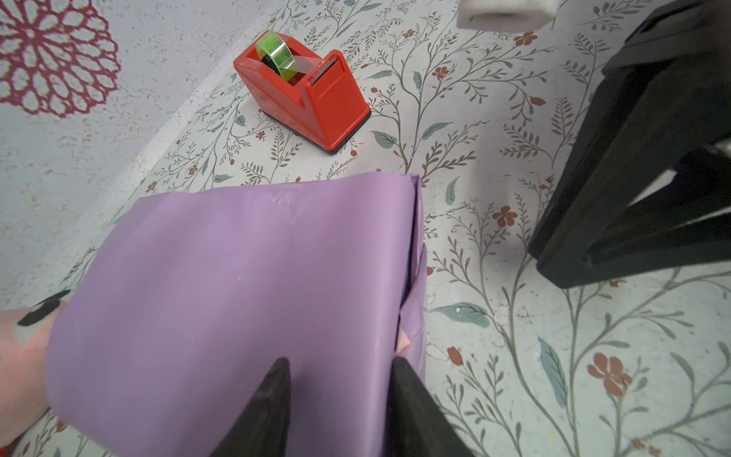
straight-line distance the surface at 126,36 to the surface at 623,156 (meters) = 0.569
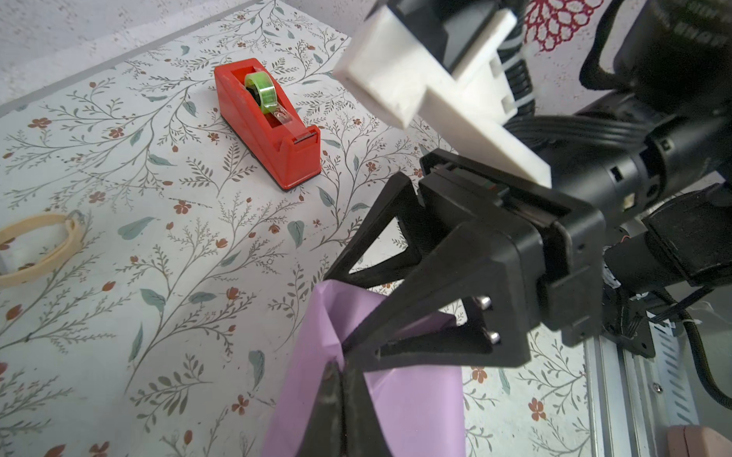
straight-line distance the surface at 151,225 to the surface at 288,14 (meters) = 0.512
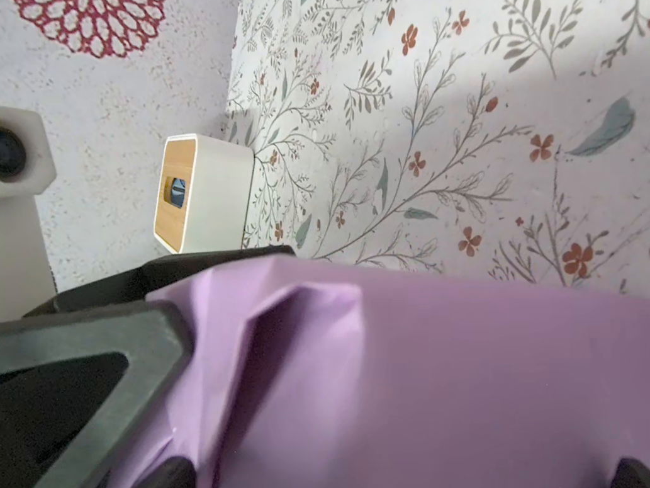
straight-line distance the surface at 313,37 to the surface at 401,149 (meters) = 0.185
